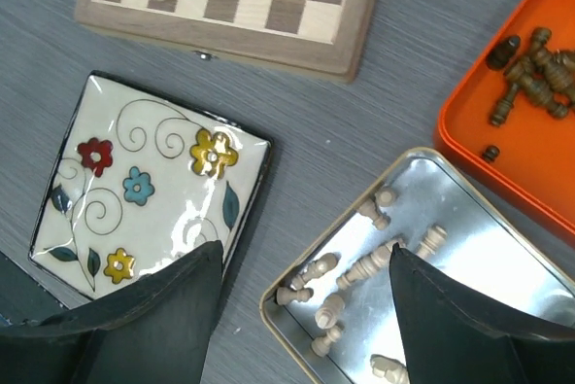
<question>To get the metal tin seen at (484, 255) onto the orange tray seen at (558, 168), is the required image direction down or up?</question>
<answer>up</answer>
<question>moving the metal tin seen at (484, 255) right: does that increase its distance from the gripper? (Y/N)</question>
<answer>Y</answer>
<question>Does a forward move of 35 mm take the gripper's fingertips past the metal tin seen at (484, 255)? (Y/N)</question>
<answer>N</answer>
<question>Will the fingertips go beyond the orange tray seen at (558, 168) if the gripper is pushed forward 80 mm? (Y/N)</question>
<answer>N</answer>
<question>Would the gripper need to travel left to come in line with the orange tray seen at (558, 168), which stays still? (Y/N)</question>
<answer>N</answer>
